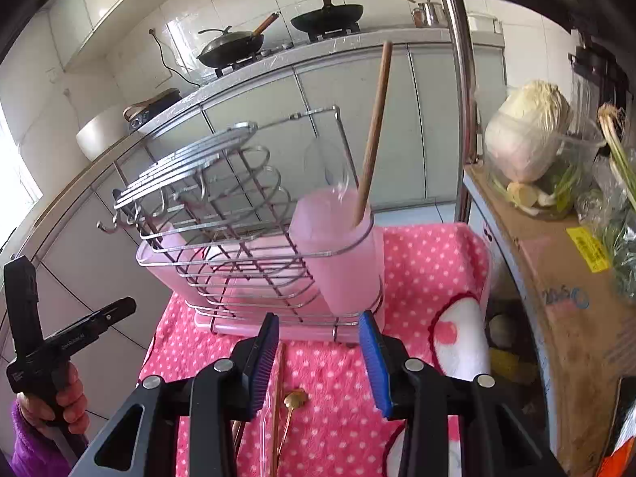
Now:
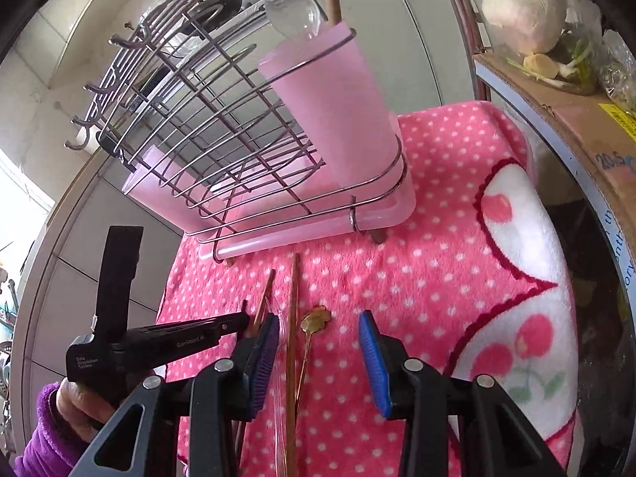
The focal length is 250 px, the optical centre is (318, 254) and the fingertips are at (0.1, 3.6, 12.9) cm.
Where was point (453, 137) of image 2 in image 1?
[426, 262]
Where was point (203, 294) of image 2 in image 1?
[195, 354]
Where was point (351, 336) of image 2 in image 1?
[322, 415]
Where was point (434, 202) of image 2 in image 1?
[399, 322]
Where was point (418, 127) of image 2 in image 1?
[399, 246]
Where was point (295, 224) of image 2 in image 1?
[287, 326]
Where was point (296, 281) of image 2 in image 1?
[282, 367]
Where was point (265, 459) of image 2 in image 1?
out of view
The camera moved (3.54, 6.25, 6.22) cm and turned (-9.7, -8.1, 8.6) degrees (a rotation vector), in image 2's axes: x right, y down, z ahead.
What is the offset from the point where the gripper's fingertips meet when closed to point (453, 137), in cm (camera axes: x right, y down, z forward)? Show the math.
In image 1: (426, 262)
Lens distortion: too large to triangulate
Estimated depth ≈ 21.8 cm
Right of the camera ≈ 14.5 cm
Down from the camera ≈ -12.5 cm
Offset = (right, down, depth) − fingertips = (14.5, -12.5, 21.8) − (0.1, 3.6, 12.9) = (14.4, -16.1, 8.9) cm
If I closed now, would that point be between the fingertips? no
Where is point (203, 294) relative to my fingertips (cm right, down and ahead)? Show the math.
In image 1: (195, 354)
Lens distortion: too large to triangulate
Estimated depth ≈ 30.5 cm
Right of the camera ≈ -15.2 cm
Down from the camera ≈ 5.4 cm
Offset = (right, down, depth) − fingertips = (-15.2, 5.4, 30.5) − (0.1, 3.6, 12.9) = (-15.3, 1.8, 17.6) cm
If I closed now, would that point be between the fingertips? no
